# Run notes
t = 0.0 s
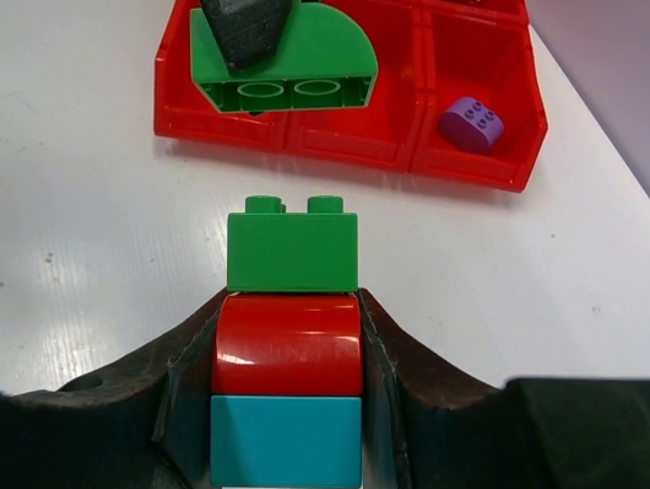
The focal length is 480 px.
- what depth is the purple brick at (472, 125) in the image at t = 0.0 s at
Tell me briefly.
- 0.49m, roughly.
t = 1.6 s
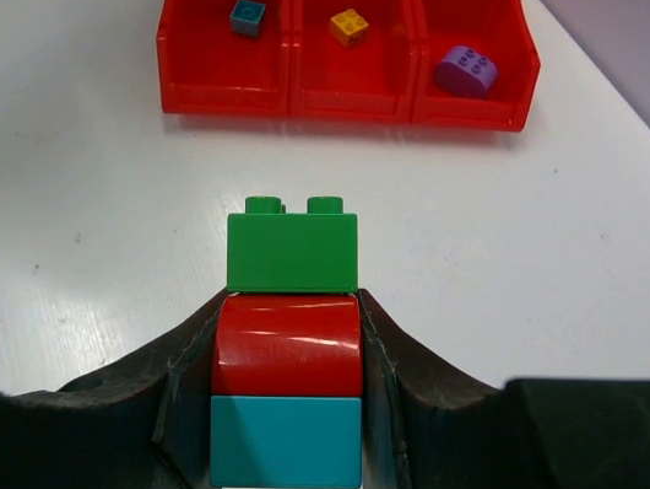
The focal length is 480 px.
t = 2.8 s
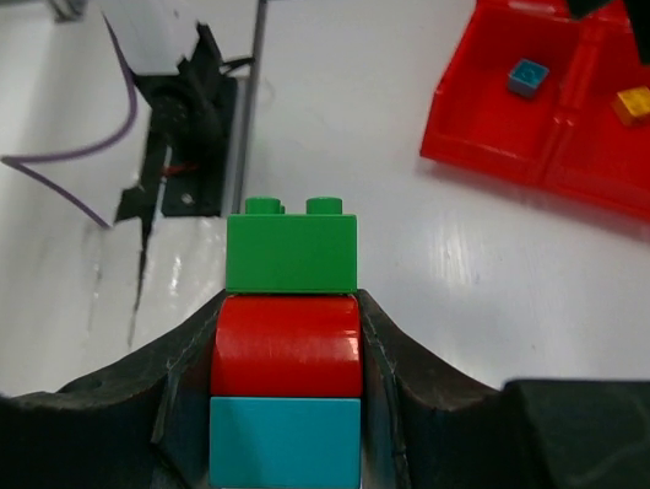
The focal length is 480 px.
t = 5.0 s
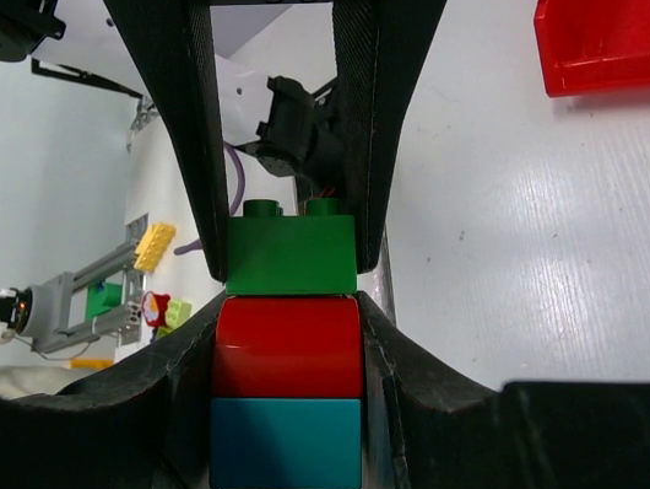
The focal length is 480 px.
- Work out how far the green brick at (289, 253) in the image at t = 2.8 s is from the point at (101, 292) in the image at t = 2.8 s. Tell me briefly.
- About 0.46m.
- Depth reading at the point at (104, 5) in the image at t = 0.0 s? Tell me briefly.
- About 0.52m.
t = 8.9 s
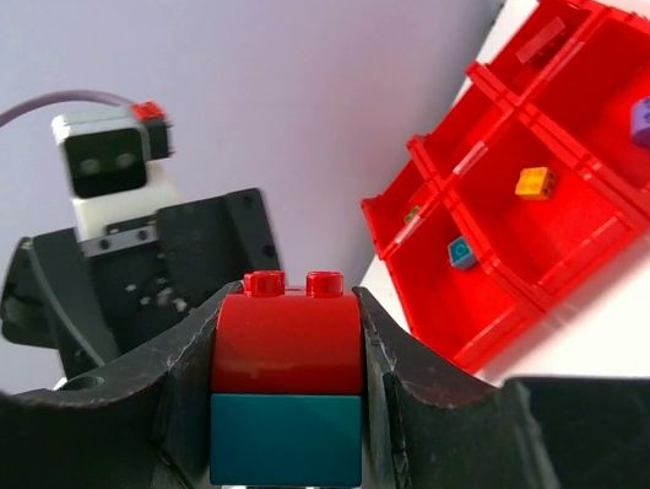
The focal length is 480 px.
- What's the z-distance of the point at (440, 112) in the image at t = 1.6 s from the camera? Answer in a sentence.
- The depth is 0.48m.
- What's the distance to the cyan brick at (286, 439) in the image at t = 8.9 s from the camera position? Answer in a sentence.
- It's about 0.10m away.
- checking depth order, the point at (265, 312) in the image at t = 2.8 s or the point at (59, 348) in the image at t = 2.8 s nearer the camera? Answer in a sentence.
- It's the point at (265, 312) in the image at t = 2.8 s.
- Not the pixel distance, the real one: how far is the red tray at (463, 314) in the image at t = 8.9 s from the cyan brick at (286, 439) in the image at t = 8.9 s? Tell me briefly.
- Roughly 0.51m in a straight line.
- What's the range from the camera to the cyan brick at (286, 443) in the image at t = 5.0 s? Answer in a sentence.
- Its depth is about 0.10m.
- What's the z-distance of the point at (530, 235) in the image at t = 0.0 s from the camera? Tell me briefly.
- Roughly 0.49m from the viewpoint.
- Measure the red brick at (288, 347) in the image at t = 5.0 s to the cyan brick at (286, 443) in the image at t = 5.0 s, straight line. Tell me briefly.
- Just about 0.02m.
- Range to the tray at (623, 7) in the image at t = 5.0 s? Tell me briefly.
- Looks like 0.40m.
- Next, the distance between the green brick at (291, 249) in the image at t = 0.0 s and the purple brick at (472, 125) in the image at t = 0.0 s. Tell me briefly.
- roughly 0.42m
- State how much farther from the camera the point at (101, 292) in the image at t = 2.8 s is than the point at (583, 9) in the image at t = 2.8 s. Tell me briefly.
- Roughly 0.37m.
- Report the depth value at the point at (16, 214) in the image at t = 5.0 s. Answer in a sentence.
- The camera is 2.03m from the point at (16, 214) in the image at t = 5.0 s.
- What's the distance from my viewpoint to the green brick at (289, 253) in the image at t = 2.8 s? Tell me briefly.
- Depth: 0.12m.
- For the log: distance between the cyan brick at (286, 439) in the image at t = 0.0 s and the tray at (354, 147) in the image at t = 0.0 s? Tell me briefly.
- About 0.38m apart.
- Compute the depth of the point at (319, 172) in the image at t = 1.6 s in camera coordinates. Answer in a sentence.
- The camera is 0.47m from the point at (319, 172) in the image at t = 1.6 s.
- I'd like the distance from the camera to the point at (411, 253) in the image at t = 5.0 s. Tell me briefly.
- Somewhere near 0.49m.
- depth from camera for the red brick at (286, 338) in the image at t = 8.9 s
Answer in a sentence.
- I'd say 0.10m.
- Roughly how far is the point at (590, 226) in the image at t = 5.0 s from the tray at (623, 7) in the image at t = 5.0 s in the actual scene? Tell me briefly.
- Approximately 0.19m.
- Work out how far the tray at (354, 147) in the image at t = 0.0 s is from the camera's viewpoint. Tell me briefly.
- Around 0.45m.
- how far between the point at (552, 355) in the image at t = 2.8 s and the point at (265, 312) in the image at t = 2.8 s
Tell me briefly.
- ~0.39m
